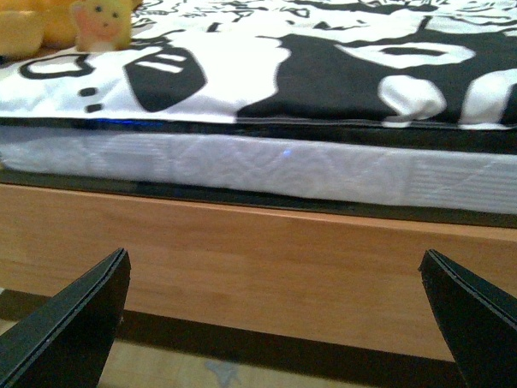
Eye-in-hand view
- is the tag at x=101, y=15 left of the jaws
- Yes
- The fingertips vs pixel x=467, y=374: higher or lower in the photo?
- In the photo, the fingertips appear higher than pixel x=467, y=374.
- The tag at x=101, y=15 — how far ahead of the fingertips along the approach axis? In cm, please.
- Estimated 28.2 cm.
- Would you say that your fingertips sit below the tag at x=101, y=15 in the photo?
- Yes.
